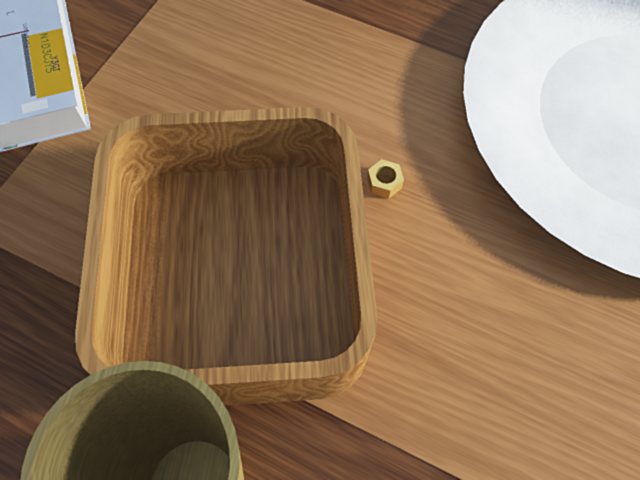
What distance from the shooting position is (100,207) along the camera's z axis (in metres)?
0.295

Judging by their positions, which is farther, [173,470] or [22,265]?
[22,265]

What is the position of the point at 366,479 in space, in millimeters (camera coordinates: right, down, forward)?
(23, 118, 292)

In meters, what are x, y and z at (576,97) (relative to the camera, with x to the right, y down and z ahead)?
(0.169, -0.094, 0.389)

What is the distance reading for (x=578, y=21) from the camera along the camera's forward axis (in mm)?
412

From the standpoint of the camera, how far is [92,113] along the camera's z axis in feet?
1.258

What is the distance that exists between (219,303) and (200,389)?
13.1cm

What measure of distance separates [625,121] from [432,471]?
0.253 m

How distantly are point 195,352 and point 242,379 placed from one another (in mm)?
63

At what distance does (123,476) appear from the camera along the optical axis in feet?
0.833

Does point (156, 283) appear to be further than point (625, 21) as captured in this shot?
No

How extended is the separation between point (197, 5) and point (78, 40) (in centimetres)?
8.6

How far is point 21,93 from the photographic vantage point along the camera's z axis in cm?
35.9

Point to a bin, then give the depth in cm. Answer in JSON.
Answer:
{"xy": [230, 253], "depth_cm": 33.9}

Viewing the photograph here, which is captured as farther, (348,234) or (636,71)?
(636,71)

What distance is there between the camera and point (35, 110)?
0.354 metres

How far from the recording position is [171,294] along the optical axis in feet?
1.075

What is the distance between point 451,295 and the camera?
33.3 centimetres
